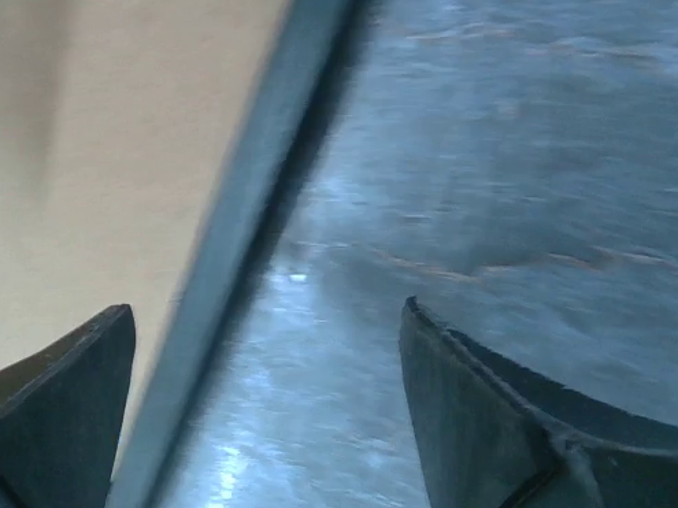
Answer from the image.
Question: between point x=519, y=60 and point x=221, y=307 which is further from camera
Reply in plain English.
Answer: The more distant is point x=221, y=307.

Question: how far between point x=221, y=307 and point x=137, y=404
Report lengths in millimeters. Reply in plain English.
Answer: 58 millimeters

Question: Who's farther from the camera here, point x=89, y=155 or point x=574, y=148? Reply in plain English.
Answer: Point x=89, y=155 is the farther one.

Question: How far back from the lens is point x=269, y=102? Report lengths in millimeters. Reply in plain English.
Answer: The camera is 166 millimeters from point x=269, y=102.

